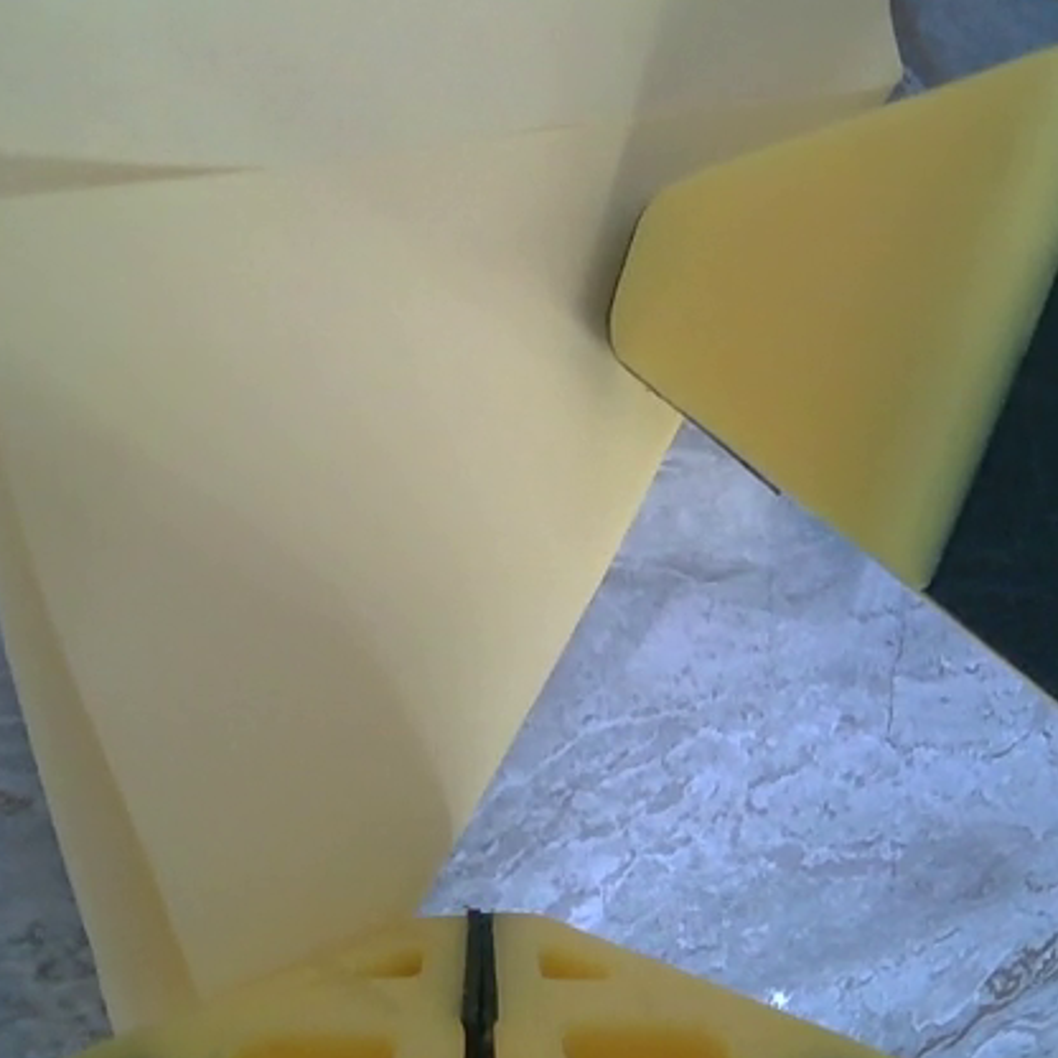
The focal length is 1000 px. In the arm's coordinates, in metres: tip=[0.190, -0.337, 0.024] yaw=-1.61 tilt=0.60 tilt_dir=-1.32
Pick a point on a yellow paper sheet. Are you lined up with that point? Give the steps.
Yellow paper sheet: pixel (309, 446)
Spot straight below the gripper: (425, 916)
Gap right in the image ≈ -0.011 m
Gap up in the image ≈ 0.049 m
Image right, in the arm's axes = (cos(yaw), sin(yaw)) = (cos(-1.61), sin(-1.61)) = (-0.039, -0.999)
Image up, in the arm's axes = (-sin(yaw), cos(yaw)) = (0.999, -0.039)
Move = gap right * image right + gap up * image up = -0.011 * (-0.039, -0.999) + 0.049 * (0.999, -0.039) = (0.049, 0.009) m
Target = tip + move = (0.190, -0.337) + (0.049, 0.009) = (0.239, -0.328) m
Length of the move = sqrt(0.049^2 + 0.009^2) = 0.050 m
Lined up (within 0.02 m)? 0.050 >= 0.02, so no
